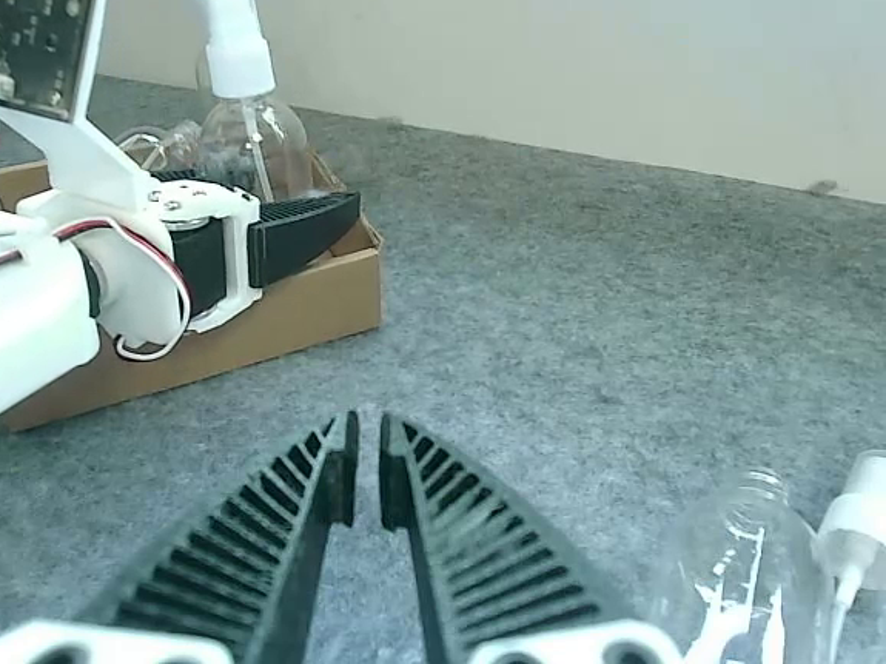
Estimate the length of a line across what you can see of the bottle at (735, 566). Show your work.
Real size ≈ 4.9 cm
Endpoints: (658, 566), (820, 566)
Size in the image = 820 - 658 = 162 px
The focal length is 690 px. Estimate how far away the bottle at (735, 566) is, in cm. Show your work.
Depth = focal length · real size / size in the image = 690 · 4.9 / 162 = 20.9 cm
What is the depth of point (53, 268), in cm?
19.4
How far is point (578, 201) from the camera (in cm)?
38.9
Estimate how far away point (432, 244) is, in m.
0.360
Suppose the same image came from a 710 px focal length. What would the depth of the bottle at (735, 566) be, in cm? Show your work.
Depth = focal length · real size / size in the image = 710 · 4.9 / 162 = 21.5 cm
